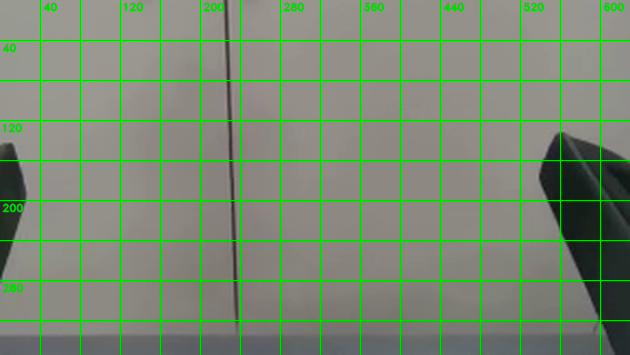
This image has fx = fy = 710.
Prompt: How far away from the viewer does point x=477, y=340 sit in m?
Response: 0.882 meters.

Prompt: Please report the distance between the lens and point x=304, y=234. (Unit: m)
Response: That's 0.712 meters.

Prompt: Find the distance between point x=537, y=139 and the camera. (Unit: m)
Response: About 0.661 meters.

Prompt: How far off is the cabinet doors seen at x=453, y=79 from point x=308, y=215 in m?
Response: roughly 0.190 meters

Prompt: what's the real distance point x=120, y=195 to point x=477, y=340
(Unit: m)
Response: They're about 0.476 meters apart.

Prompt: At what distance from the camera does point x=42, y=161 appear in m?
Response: 0.631 meters, roughly.

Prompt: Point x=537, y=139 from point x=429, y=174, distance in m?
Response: That's roughly 0.099 meters.

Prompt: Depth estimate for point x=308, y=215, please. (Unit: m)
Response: The depth is 0.697 meters.

